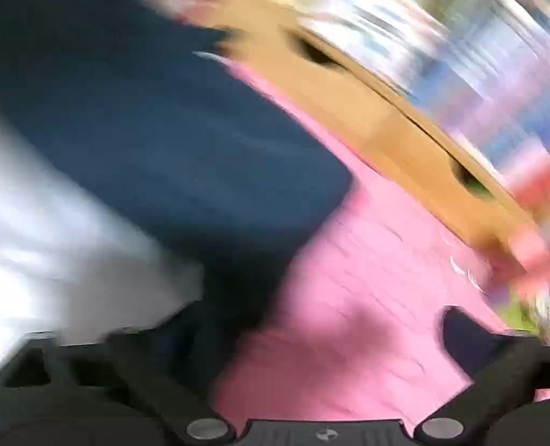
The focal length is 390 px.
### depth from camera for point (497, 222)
Approx. 46.7 cm

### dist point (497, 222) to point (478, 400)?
Approx. 47.9 cm

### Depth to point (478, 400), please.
Approx. 6.0 cm

